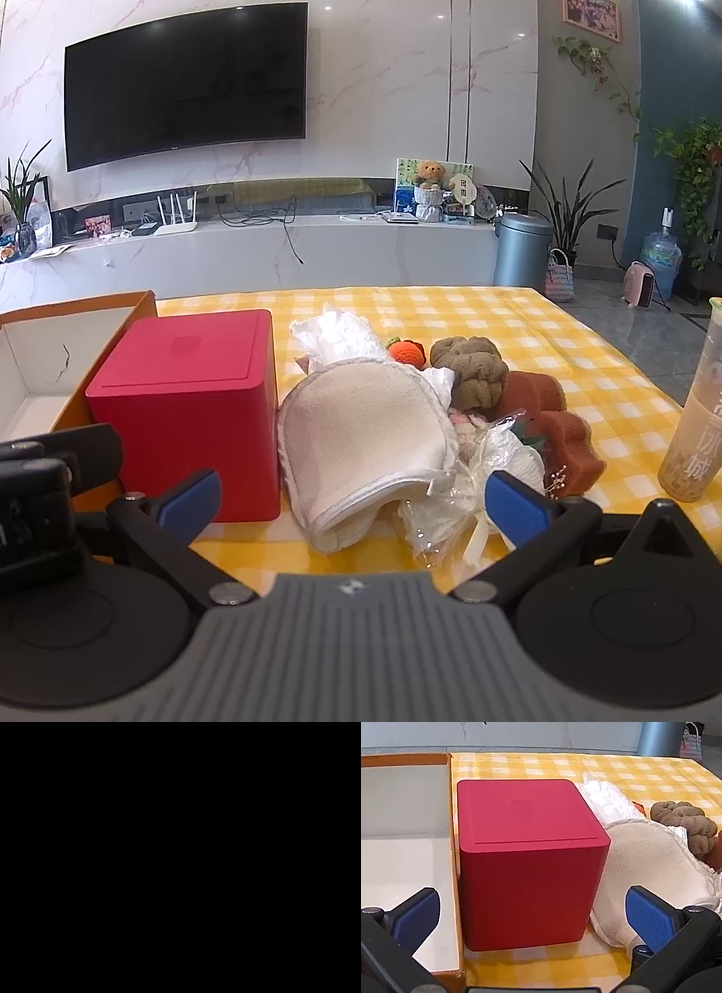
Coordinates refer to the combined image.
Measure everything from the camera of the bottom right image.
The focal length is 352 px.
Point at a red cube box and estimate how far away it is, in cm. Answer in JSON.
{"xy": [531, 862], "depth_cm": 24.7}
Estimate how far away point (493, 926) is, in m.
0.274
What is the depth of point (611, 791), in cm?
41.3
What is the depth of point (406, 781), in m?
0.379
